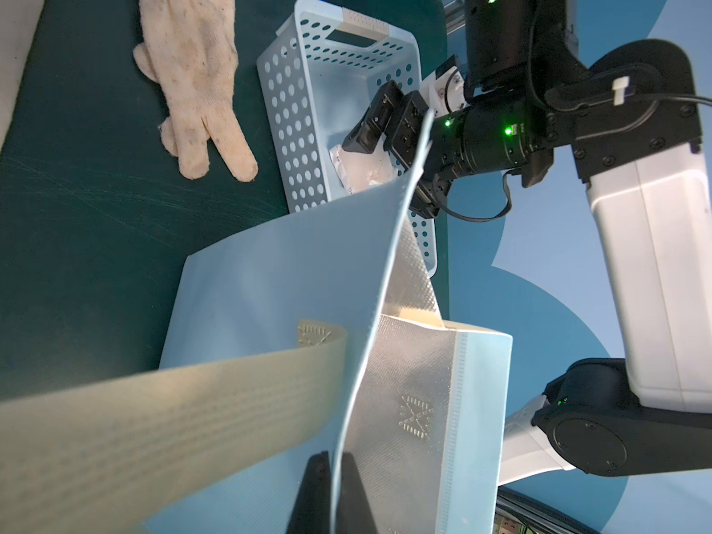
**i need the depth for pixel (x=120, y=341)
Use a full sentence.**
Along the camera's viewing axis, pixel (x=120, y=341) is 0.240 m out.

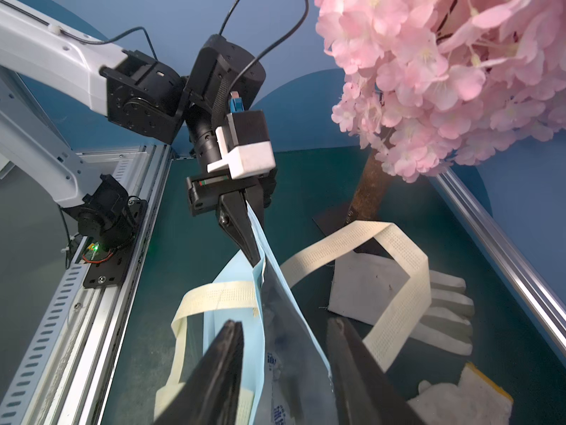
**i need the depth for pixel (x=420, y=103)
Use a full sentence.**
Along the camera's viewing axis, pixel (x=420, y=103) is 0.190 m out.

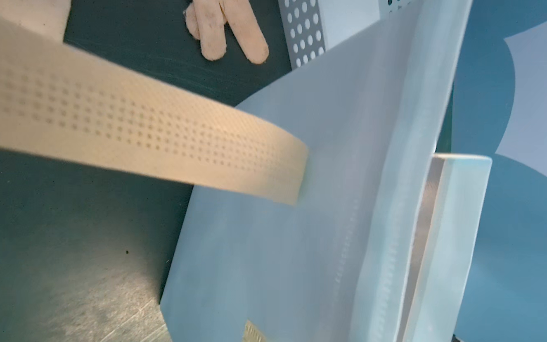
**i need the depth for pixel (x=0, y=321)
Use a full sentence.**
Along the camera's viewing axis, pixel (x=0, y=321) is 0.258 m out.

